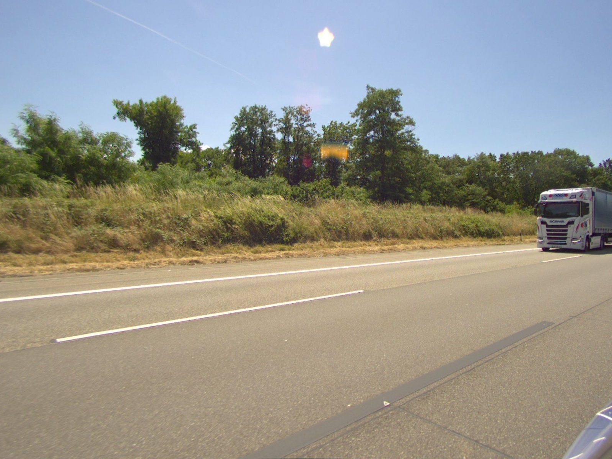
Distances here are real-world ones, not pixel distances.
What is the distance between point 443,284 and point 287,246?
32.2ft

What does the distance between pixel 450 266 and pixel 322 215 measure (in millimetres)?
9774

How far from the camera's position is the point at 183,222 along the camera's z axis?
16461mm

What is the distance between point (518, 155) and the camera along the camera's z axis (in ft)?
229

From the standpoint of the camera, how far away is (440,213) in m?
32.0

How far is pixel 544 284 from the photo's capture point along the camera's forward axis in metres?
9.56

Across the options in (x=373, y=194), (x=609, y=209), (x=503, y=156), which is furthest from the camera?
(x=503, y=156)

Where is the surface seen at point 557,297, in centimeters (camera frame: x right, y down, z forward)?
(526, 136, 798)

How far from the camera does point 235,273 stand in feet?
38.6

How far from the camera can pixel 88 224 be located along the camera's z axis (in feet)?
47.4

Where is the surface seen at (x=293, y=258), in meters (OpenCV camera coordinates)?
(-0.54, 1.24, 16.76)

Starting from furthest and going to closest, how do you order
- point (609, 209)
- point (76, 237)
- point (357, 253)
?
point (609, 209) → point (357, 253) → point (76, 237)

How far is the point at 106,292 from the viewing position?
8.39 metres

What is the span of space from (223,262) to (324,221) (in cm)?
858

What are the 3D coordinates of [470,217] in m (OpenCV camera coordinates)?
(14.94, -1.02, 34.47)

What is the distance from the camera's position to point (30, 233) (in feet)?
42.2

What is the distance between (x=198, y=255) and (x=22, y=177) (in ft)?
33.9

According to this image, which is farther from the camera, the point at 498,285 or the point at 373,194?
the point at 373,194

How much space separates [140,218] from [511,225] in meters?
35.9

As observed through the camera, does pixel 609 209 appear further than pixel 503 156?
No

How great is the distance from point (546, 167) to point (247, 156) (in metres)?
54.5

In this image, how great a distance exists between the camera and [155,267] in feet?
42.7

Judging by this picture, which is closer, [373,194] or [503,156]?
[373,194]
